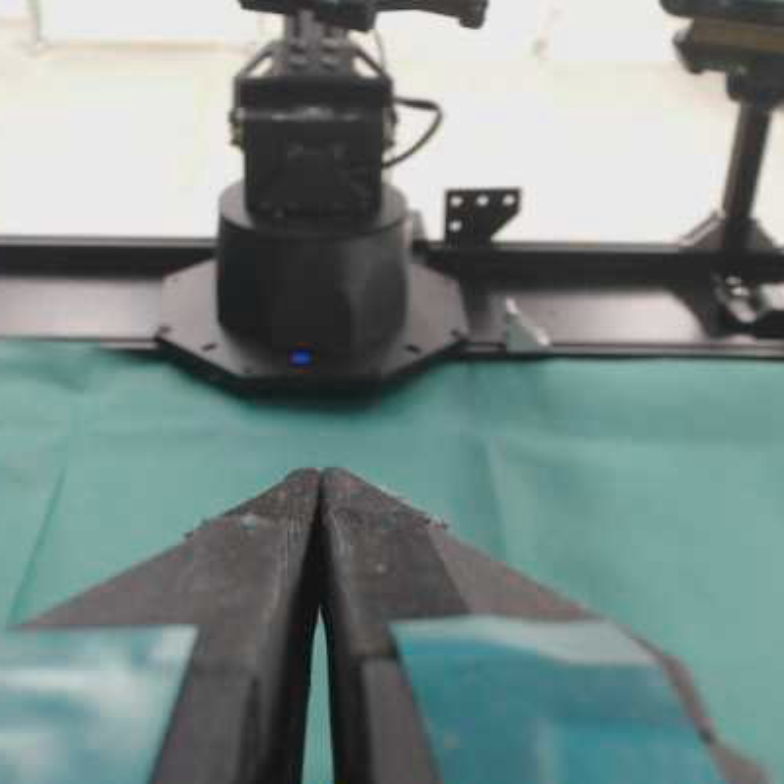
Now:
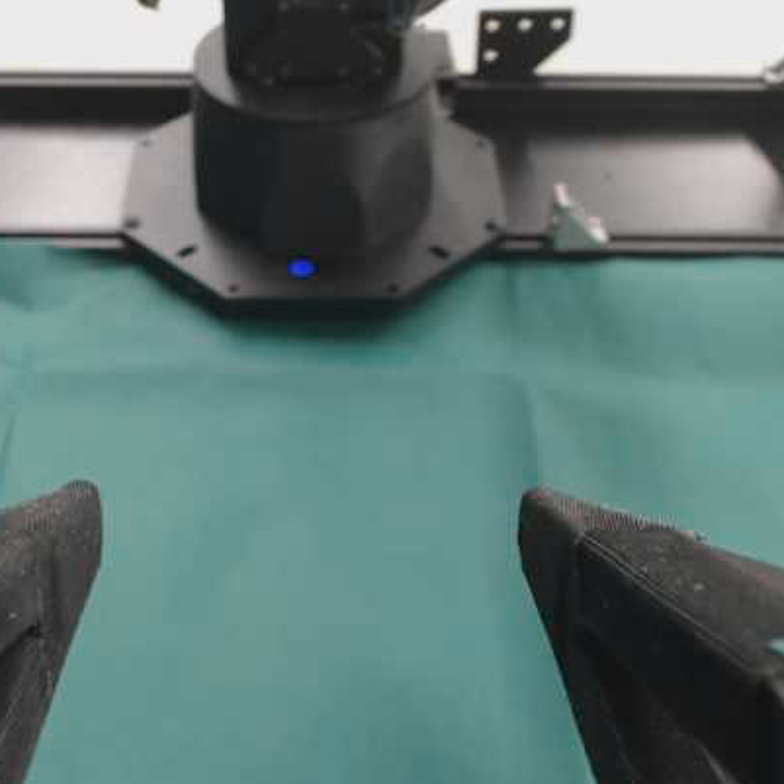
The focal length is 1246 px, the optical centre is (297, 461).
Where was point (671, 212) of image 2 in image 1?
[604, 332]
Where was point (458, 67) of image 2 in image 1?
[429, 234]
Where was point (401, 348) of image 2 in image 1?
[383, 418]
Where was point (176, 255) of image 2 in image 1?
[201, 349]
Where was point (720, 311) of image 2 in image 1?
[643, 395]
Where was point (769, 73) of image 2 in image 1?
[683, 239]
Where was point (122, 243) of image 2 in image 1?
[156, 344]
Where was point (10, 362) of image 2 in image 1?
[64, 426]
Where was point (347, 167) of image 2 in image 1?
[338, 276]
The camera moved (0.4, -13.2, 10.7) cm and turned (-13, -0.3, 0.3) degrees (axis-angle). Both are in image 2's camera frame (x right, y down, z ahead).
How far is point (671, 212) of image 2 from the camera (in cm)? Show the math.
Match in image 1: (604, 332)
Lens distortion: small
Without the rotation = (604, 332) rotated by (13, 0.3, -0.3) degrees = (626, 32)
Shift in y = 32 - 212 = -180 px
Pixels from centre = 32 - 461 = -429 px
Depth = (focal length · move down - pixels from centre · move ahead) / shift = (1246 · (-13.2) - (-429) · 10.7) / (-180) = (-16447.2 - (-4590.3)) / (-180) = -11856.9 / (-180) = 65.9 cm
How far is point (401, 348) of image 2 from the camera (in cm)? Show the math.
Match in image 1: (383, 418)
Lens distortion: small
Without the rotation = (383, 418) rotated by (13, 0.3, -0.3) degrees = (392, 127)
Shift in y = 127 - 348 = -221 px
Pixels from centre = 127 - 461 = -334 px
Depth = (focal length · move down - pixels from centre · move ahead) / shift = (1246 · (-13.2) - (-334) · 10.7) / (-221) = (-16447.2 - (-3573.8)) / (-221) = -12873.4 / (-221) = 58.3 cm
